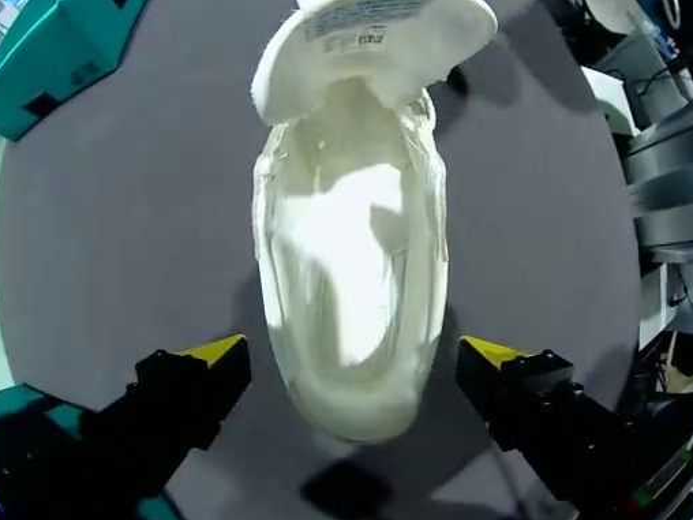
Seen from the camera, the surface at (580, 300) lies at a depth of 22cm.
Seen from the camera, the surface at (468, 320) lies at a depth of 21cm.
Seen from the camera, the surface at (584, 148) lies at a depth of 22cm.
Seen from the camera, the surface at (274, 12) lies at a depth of 22cm.
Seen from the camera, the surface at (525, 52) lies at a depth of 23cm.
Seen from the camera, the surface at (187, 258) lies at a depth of 21cm.
